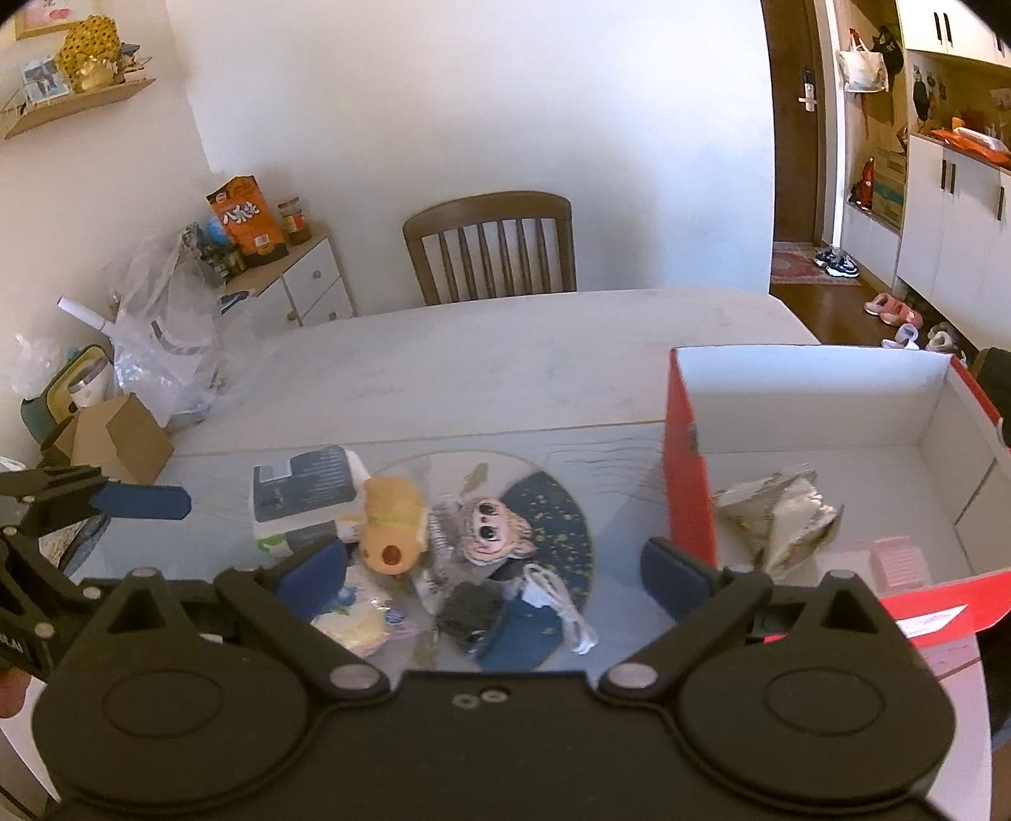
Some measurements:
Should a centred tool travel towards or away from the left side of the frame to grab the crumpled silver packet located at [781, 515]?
away from

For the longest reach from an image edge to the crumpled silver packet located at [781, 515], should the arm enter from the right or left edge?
left

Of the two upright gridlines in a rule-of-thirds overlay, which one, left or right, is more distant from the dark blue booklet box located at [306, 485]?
right

